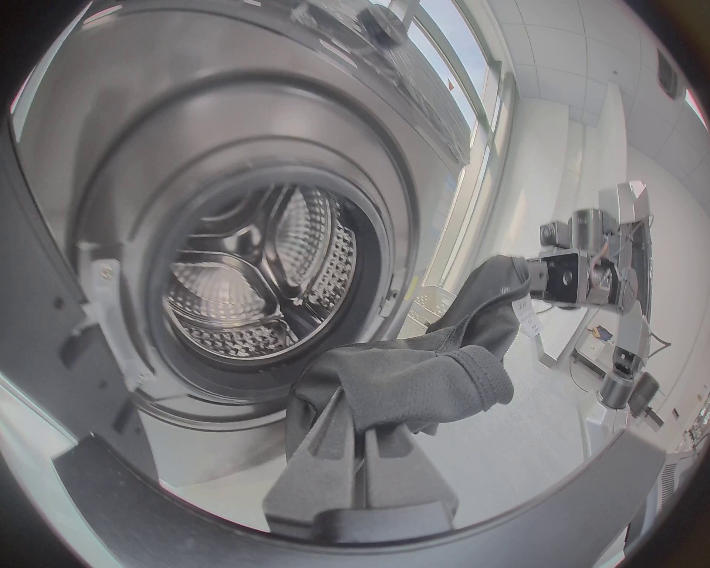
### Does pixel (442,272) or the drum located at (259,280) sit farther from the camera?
Pixel (442,272).

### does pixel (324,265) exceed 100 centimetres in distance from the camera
No.

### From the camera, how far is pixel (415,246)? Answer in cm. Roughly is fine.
Approx. 33 centimetres.

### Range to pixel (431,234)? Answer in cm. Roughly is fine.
Approx. 35 centimetres.

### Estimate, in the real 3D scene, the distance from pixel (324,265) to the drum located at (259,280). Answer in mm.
Approx. 199 millimetres.

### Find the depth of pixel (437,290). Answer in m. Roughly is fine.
Approx. 1.00 metres.

